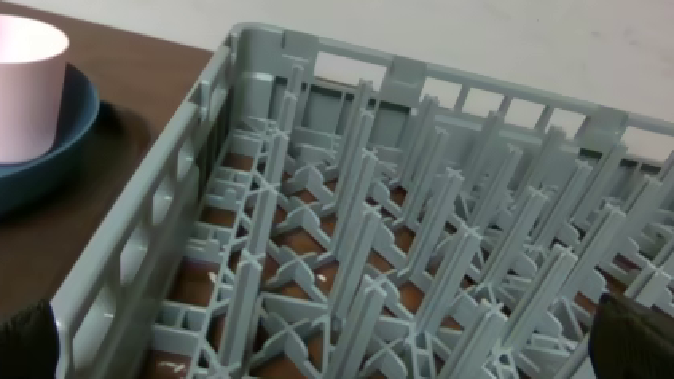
Does the rack near <429, 249> fall at a range of less than 20 inches from the camera? (yes/no) -> Yes
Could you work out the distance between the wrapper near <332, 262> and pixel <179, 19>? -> I don't see any wrapper in this image.
How much distance separates the camera from pixel <537, 290>? -> 11.5 inches
Give an estimate of the distance between pixel <556, 18> and pixel <295, 314>. -> 18.3 inches
